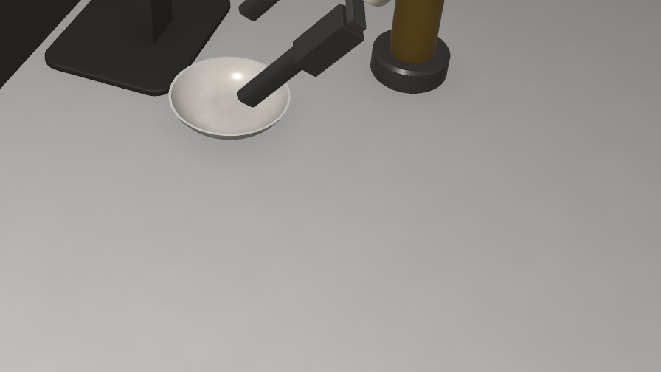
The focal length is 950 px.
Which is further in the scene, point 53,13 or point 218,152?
point 218,152

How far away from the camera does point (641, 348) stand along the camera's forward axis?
0.922 meters

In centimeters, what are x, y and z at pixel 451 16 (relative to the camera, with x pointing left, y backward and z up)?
(-16.3, -128.4, 22.9)

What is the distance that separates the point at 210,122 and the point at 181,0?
0.771 feet

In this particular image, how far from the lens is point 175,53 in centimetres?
117.1

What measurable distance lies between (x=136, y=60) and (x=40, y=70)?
0.114 m

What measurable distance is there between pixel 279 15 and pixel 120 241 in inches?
16.96

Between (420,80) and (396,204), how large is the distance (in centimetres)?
19.0

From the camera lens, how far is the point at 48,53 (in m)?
1.154

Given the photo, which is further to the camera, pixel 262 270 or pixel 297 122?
pixel 297 122

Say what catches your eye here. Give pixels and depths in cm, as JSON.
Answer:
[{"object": "bowl", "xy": [217, 102], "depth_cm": 112.3}]

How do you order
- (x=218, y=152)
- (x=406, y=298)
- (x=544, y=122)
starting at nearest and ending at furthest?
(x=406, y=298) < (x=218, y=152) < (x=544, y=122)

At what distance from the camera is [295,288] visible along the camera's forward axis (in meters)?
0.942

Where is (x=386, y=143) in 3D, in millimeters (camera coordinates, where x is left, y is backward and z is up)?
(-65, -1100, 49)

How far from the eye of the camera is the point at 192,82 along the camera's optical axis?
112.2cm

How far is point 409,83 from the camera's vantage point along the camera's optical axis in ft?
3.770

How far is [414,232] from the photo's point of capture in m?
1.006

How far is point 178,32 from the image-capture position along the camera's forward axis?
1.200m
